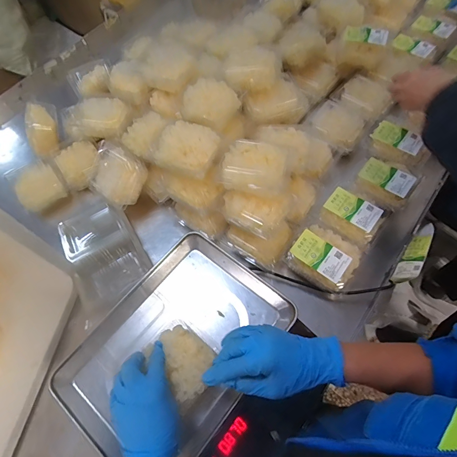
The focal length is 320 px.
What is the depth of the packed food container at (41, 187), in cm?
75.0
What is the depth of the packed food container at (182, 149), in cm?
60.7
